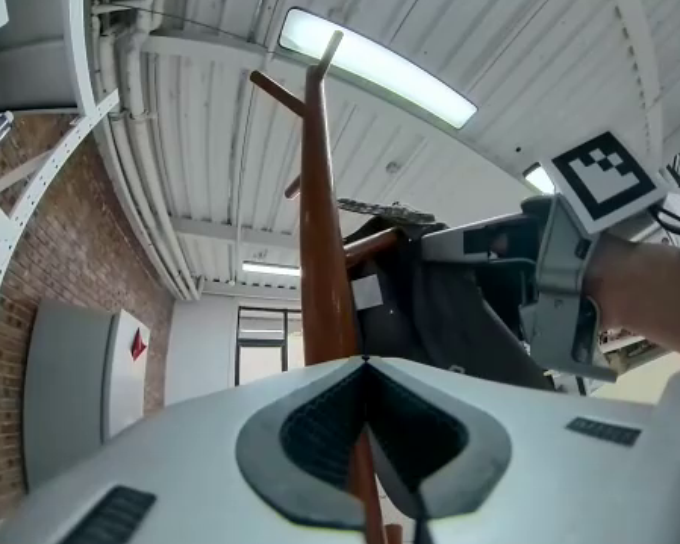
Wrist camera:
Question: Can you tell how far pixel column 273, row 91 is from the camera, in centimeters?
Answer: roughly 23.6 centimeters

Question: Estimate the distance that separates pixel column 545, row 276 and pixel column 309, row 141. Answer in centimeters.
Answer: roughly 23.3 centimeters

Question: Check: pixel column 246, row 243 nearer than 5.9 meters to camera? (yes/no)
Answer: yes

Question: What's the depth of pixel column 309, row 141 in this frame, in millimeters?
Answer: roughly 211 millimeters

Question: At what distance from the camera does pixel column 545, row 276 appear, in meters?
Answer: roughly 0.108 meters

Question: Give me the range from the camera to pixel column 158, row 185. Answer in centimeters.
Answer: roughly 148.0 centimeters

